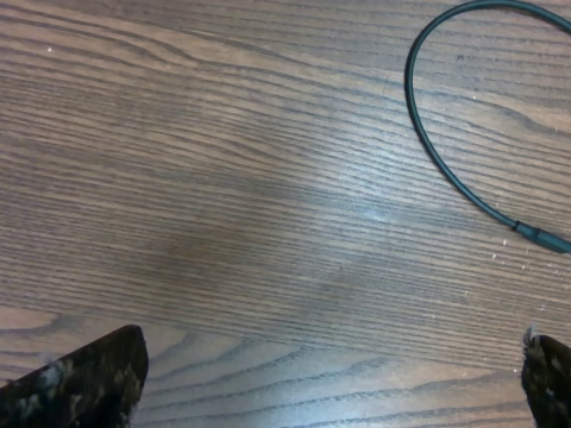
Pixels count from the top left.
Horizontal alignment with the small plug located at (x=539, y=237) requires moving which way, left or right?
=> Right, I think.
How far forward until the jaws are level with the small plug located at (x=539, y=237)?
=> About 12.9 cm along the axis.
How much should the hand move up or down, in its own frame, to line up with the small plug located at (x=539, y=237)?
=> Move 4.0 cm down.
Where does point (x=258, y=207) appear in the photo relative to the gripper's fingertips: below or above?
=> Point (x=258, y=207) appears above the gripper's fingertips in the photo.
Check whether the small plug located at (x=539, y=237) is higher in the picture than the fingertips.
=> Yes.
